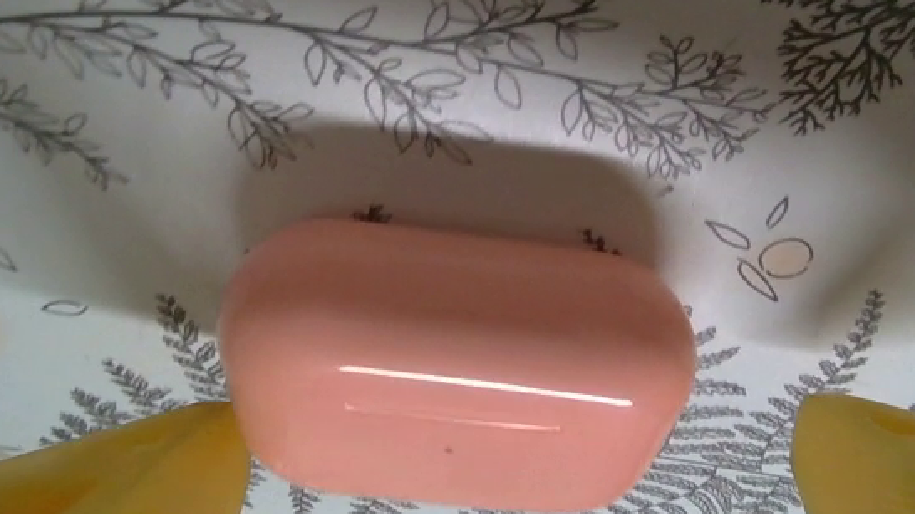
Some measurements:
Input: Distance of the shut pink case from the lens, in centimetres? No need to be exact. Leave out the unit.
Output: 7
Input: Roughly how long would you say the shut pink case is, in centimetres? No need to be exact. Leave out the unit.
Output: 6
